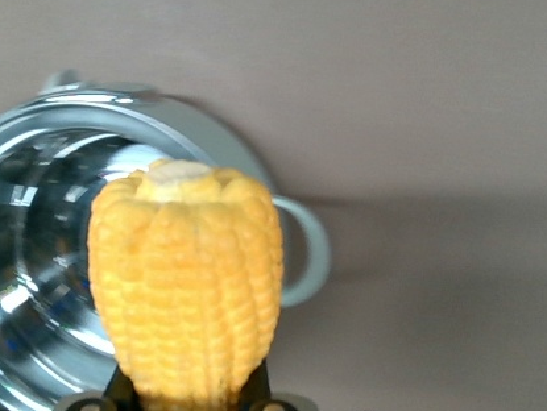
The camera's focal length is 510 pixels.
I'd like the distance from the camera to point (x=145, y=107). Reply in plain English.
The distance between the camera and point (x=145, y=107) comes out to 32.0 centimeters.

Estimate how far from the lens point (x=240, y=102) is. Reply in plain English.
The depth of point (x=240, y=102) is 42.1 centimeters.

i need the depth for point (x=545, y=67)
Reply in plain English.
Point (x=545, y=67) sits 40.1 centimeters from the camera.

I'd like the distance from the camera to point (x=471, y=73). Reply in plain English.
The image puts point (x=471, y=73) at a depth of 40.5 centimeters.

